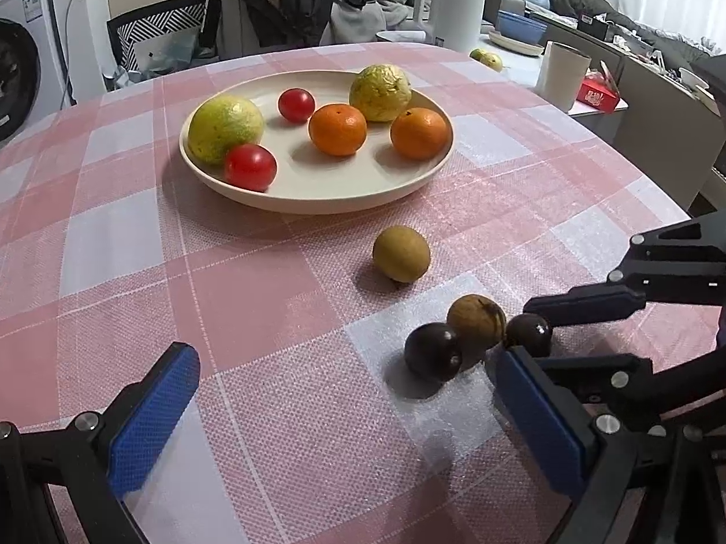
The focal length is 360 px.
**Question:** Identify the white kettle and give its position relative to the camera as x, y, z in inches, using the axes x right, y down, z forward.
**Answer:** (10.2, -22.5, 28.3)

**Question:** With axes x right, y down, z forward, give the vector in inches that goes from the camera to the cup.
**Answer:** (16.4, -12.8, 21.3)

